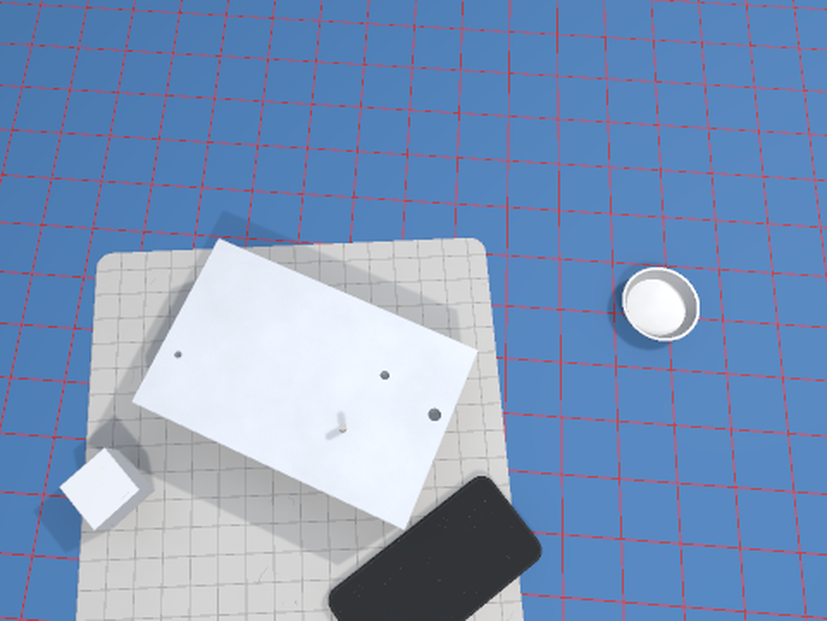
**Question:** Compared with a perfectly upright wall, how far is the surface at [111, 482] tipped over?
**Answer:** 90 degrees

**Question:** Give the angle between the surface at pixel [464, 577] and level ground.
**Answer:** 0 degrees

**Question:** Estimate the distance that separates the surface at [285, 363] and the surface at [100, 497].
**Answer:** 6.0 inches

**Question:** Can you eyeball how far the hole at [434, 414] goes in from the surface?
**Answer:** 0.4 inches

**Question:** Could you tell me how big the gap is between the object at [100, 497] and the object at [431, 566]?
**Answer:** 5.7 inches

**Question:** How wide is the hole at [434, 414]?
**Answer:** 0.3 inches

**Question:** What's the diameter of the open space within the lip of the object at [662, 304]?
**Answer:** 2.1 inches

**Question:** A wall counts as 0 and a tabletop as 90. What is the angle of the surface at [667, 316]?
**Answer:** 90 degrees

